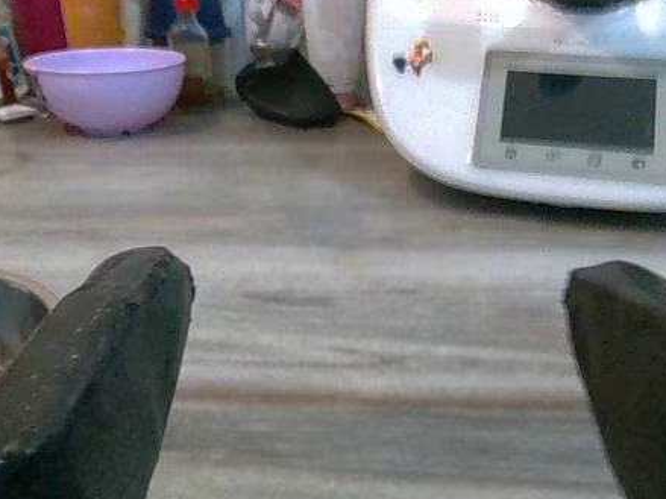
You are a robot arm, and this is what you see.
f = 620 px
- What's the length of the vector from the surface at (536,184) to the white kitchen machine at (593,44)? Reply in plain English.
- Between the surface at (536,184) and the white kitchen machine at (593,44), the distance is 10.4 centimeters.
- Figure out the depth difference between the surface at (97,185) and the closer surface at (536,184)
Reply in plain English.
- From the camera, the surface at (97,185) is more distant than the surface at (536,184) by 6.6 centimeters.
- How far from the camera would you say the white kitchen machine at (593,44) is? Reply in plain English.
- The white kitchen machine at (593,44) sits 39.6 centimeters from the camera.
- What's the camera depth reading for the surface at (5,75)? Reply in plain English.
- The estimated depth of the surface at (5,75) from the camera is 64.3 centimeters.
